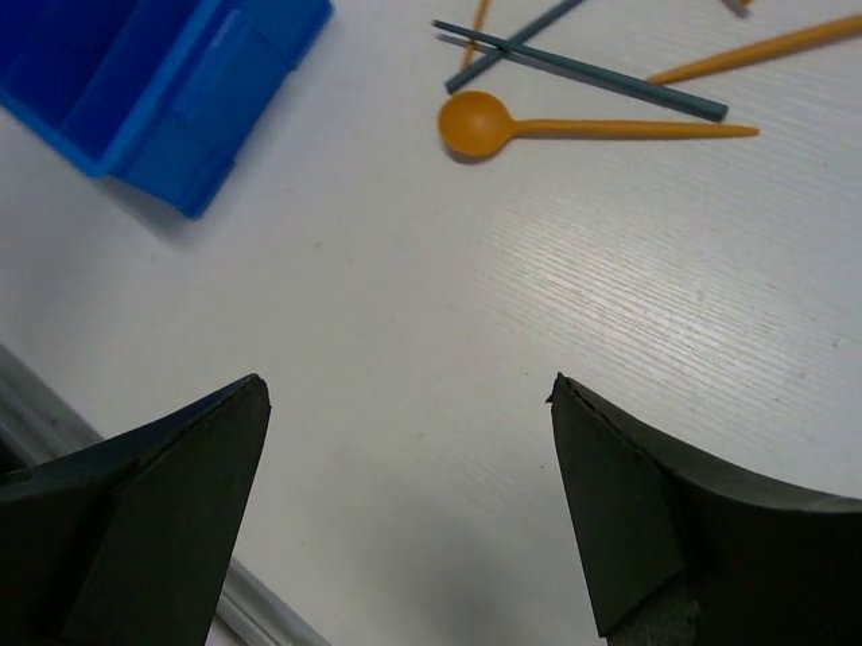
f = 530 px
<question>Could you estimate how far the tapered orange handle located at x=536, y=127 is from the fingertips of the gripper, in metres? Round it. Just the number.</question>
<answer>0.23</answer>
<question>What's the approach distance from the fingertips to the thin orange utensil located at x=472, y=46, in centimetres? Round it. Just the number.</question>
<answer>28</answer>
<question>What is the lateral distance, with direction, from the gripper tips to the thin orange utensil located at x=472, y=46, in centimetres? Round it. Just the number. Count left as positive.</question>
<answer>-3</answer>
